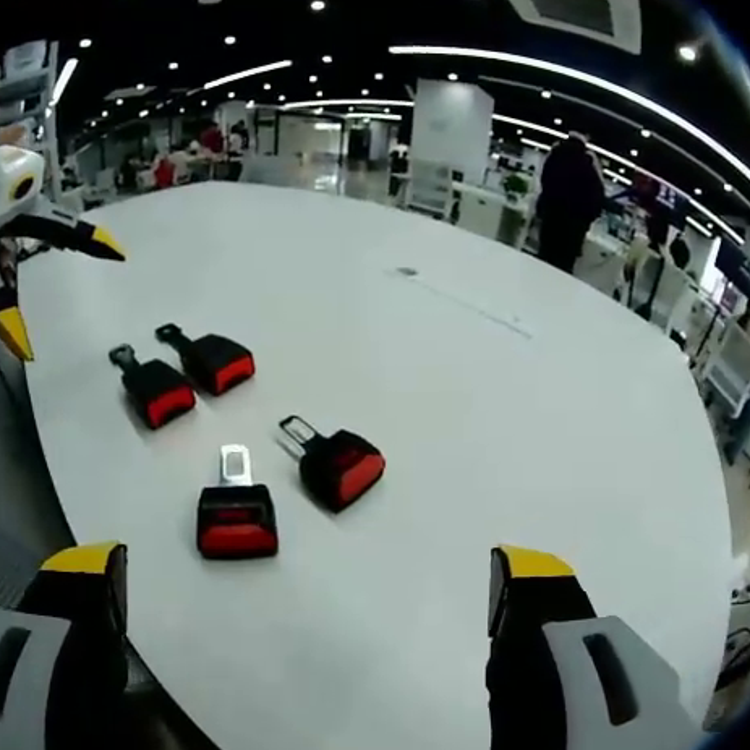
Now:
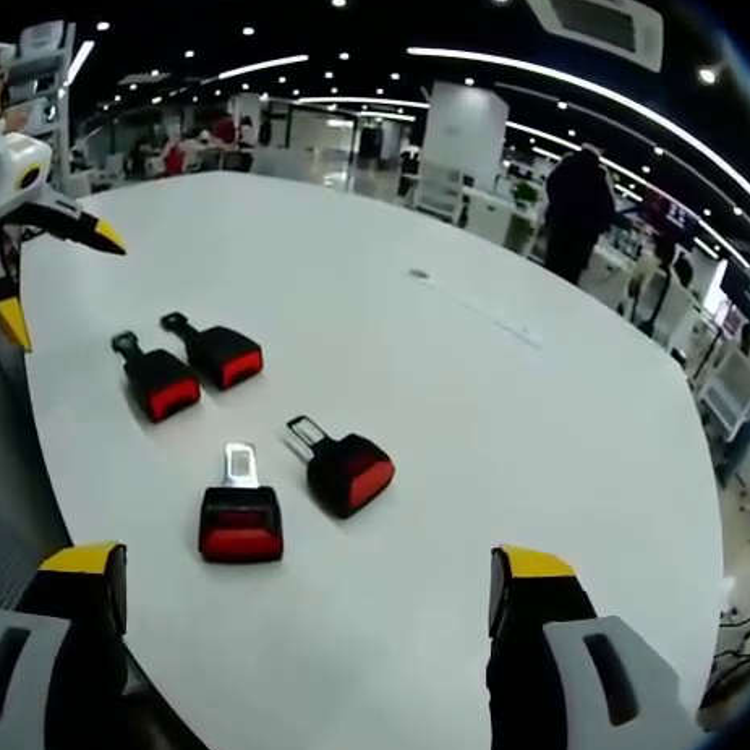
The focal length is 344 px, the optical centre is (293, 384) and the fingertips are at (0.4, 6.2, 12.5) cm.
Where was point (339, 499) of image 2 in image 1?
[331, 494]
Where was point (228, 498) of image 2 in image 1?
[223, 496]
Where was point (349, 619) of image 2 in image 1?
[345, 611]
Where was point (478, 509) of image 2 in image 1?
[471, 499]
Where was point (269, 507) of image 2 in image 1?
[262, 504]
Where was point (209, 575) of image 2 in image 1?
[208, 572]
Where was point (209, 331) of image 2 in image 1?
[202, 339]
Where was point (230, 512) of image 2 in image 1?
[225, 510]
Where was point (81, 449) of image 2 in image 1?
[83, 458]
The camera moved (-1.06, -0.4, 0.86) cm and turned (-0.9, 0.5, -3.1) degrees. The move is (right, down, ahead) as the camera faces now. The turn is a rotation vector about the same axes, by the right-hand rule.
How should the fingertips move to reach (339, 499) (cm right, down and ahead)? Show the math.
Same point in image 1: (331, 494)
Lens distortion: small
With the camera's turn undone = (331, 494) rotated by (0.9, -0.5, 3.1) degrees = (322, 490)
Parallax in x = 322 - 339 = -17 px
Pixels from centre = 322 - 293 = 29 px
Depth = (focal length * move right - pixels from centre * move ahead) / parallax = (344 * (-1.06) - 29 * 0.86) / (-17) = (-364.64 - 24.94) / (-17) = -389.58 / (-17) = 22.9 cm
Right of the camera: about 3.2 cm
Down from the camera: about 8.1 cm
From the fingertips = (right, down, depth) - fingertips = (3.2, 8.1, 22.9) - (0.4, 6.2, 12.5) = (2.8, 1.9, 10.4) cm
Between the fingers? no
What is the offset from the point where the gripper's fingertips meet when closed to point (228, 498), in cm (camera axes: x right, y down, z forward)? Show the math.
Same point in image 1: (223, 496)
Lens distortion: small
With the camera's turn undone = (223, 496) rotated by (0.9, -0.5, 3.1) degrees = (214, 486)
Parallax in x = 214 - 228 = -14 px
Pixels from centre = 214 - 293 = -79 px
Depth = (focal length * move right - pixels from centre * move ahead) / parallax = (344 * (-1.06) - (-79) * 0.86) / (-14) = (-364.64 - (-67.94)) / (-14) = -296.7 / (-14) = 21.2 cm
Right of the camera: about -4.2 cm
Down from the camera: about 7.4 cm
From the fingertips = (right, down, depth) - fingertips = (-4.2, 7.4, 21.2) - (0.4, 6.2, 12.5) = (-4.6, 1.2, 8.7) cm
Between the fingers? no
